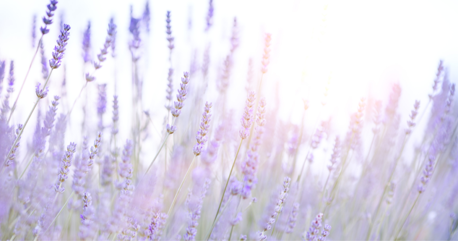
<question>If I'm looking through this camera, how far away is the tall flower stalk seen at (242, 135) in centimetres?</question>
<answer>Depth: 38.1 cm.</answer>
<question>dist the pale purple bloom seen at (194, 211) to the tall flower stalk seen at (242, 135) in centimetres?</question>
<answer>9.9 cm or so.</answer>
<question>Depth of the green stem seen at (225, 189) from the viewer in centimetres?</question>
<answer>It's 34.9 cm away.</answer>
